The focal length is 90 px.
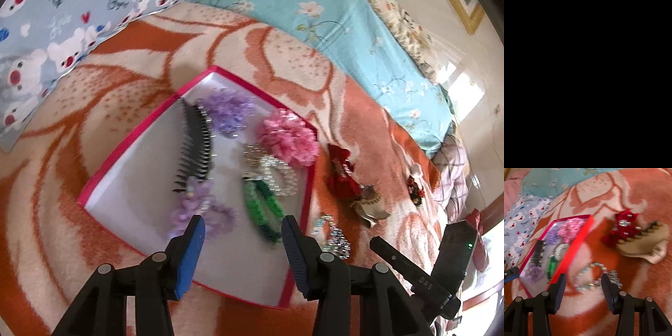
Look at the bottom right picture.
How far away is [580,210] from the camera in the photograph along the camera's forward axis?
1.149 feet

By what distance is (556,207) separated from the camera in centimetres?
48.2

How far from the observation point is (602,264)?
193 millimetres

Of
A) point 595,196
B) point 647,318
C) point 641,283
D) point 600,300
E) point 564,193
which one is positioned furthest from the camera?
point 564,193

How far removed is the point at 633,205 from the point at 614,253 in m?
0.18

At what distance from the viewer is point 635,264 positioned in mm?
156

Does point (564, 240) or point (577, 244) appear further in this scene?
point (564, 240)

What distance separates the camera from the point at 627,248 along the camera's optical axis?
0.14m

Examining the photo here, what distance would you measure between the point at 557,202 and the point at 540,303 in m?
0.58

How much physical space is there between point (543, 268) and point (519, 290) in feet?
0.47

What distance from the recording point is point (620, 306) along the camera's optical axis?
6.6 centimetres

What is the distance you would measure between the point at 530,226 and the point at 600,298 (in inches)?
21.70

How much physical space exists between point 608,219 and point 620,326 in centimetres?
26.2

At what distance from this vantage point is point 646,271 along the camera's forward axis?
13.2 centimetres

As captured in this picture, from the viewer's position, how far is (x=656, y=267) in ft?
0.40

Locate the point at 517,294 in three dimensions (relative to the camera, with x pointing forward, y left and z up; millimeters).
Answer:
(244, 252, -158)

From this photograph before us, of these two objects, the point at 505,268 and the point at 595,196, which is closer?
the point at 595,196

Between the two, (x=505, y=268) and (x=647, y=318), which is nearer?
(x=647, y=318)

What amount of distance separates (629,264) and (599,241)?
0.09m

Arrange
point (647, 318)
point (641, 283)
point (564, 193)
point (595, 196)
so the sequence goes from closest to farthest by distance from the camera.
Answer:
point (647, 318) < point (641, 283) < point (595, 196) < point (564, 193)

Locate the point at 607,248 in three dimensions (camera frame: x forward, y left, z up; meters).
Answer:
(0.208, -0.044, 0.008)

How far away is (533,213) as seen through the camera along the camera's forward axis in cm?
48.1

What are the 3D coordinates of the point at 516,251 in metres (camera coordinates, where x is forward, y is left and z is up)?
(0.408, 0.396, 0.004)
